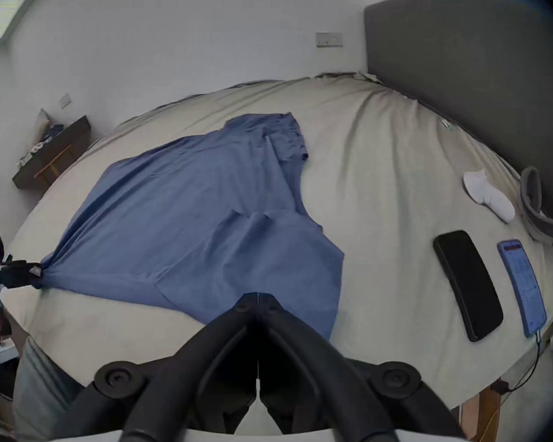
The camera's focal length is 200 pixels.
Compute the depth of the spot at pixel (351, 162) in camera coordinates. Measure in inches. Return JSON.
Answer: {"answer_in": 14.0}
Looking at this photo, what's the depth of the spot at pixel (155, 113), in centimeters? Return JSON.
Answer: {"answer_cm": 101.2}
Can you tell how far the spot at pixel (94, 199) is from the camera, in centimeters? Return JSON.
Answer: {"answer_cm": 39.3}
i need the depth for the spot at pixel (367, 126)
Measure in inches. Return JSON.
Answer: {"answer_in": 18.3}
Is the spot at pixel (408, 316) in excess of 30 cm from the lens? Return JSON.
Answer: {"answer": false}
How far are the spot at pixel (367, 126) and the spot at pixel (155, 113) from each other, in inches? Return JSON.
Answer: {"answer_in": 48.6}
